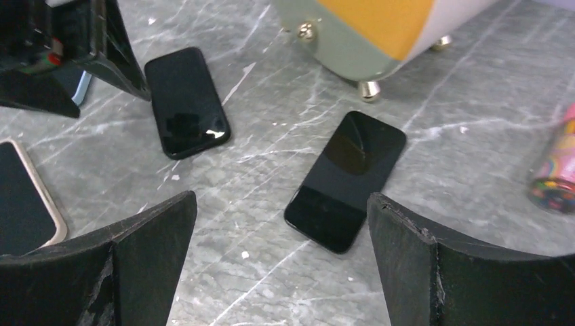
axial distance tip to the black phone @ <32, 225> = 0.051m
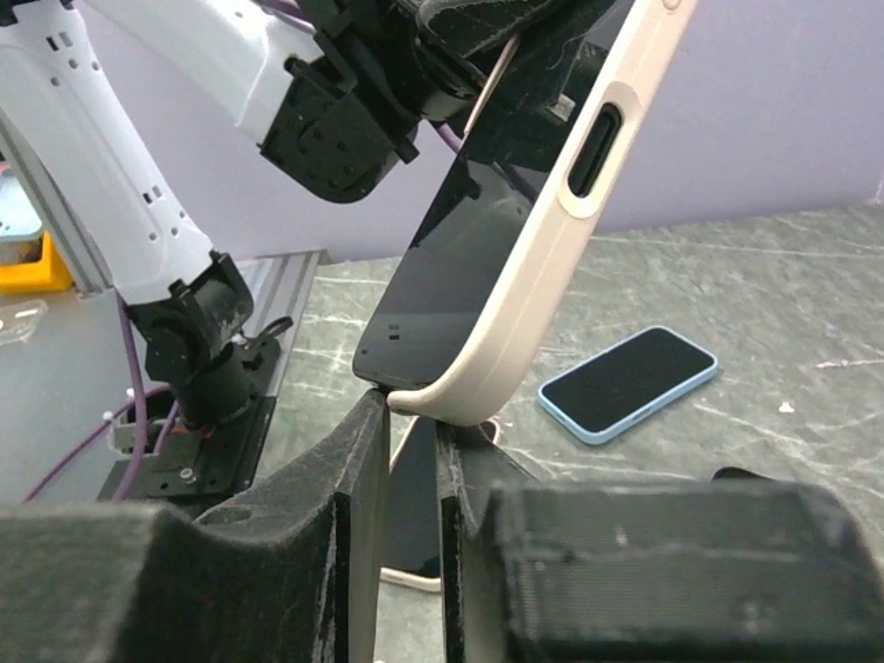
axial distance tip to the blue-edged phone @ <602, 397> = 0.195m
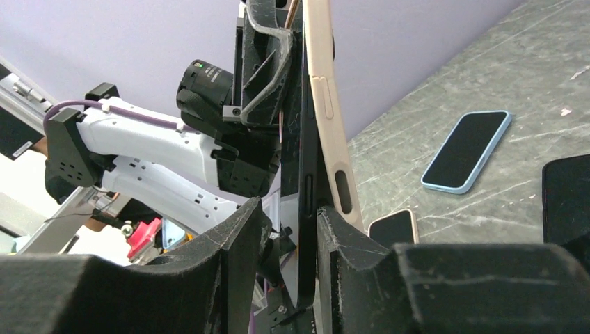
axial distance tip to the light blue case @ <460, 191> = 0.153m
